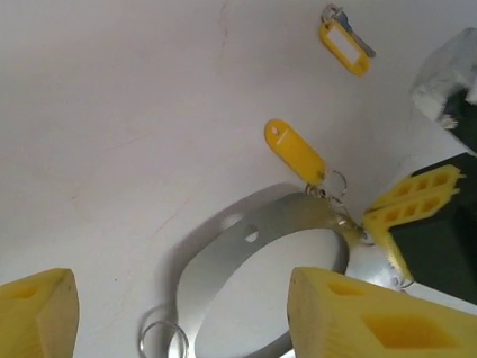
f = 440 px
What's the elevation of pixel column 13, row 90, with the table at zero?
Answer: 0 mm.
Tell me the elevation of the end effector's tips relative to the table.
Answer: 124 mm.
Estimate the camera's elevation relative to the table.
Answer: 215 mm.
